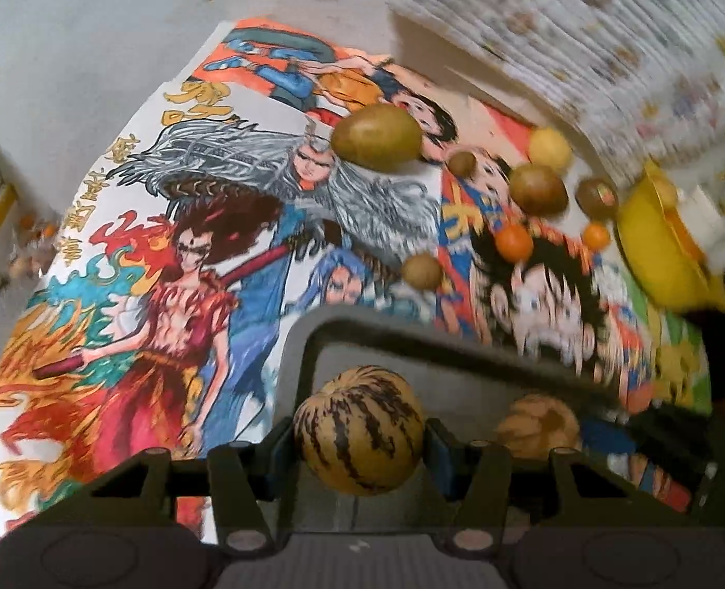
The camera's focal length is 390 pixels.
Depth comparison of pixel (570, 486) and pixel (660, 378): the farther is pixel (660, 378).
In camera coordinates, pixel (535, 425) has a depth of 6 inches.
Of pixel (644, 269) and pixel (141, 503), the one sitting further away is pixel (644, 269).
From the lens, pixel (625, 381) is about 12 inches away.
In the real scene, pixel (535, 425) and pixel (660, 378) are separated by 14 inches, point to point.
